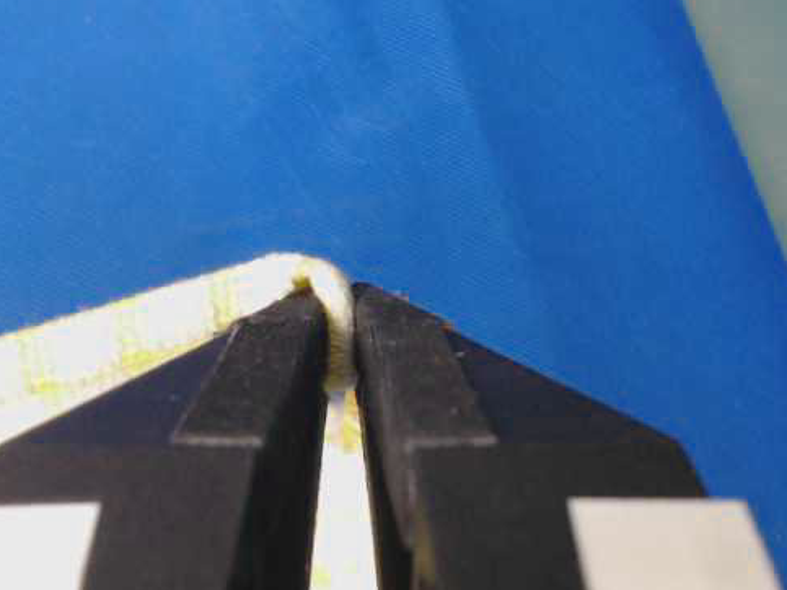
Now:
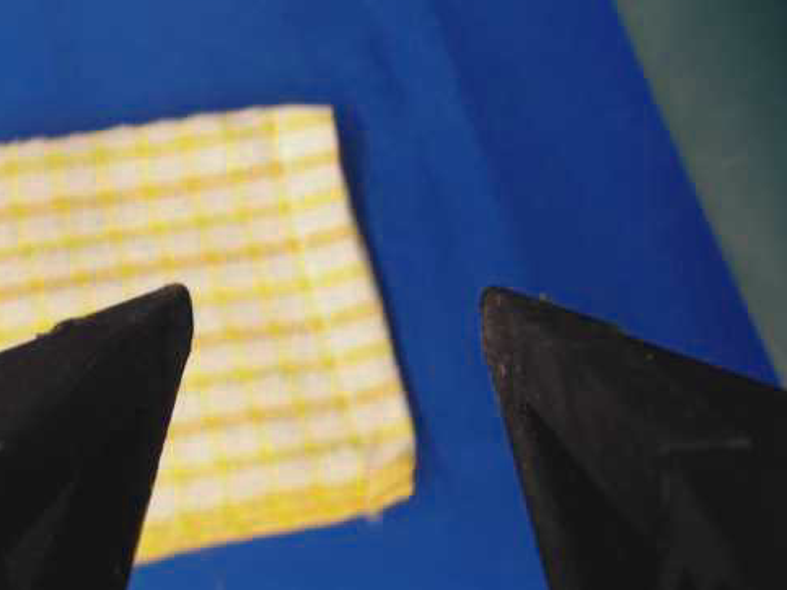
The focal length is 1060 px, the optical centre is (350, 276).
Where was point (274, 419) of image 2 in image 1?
hidden
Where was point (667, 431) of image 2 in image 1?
on the gripper
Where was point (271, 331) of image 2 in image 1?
hidden
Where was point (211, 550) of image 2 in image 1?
out of view
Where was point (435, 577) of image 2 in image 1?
out of view
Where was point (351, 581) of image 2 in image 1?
out of view
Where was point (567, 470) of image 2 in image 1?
on the gripper
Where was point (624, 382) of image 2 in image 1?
on the gripper
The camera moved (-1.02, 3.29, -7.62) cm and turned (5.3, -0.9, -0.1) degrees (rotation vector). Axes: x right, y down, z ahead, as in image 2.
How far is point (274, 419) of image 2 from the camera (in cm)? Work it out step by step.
In image 1: hidden, so can't triangulate
Depth ≈ 31.8 cm
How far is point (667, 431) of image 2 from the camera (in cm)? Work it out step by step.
In image 1: it moves with the camera, so can't triangulate
Depth ≈ 9.2 cm
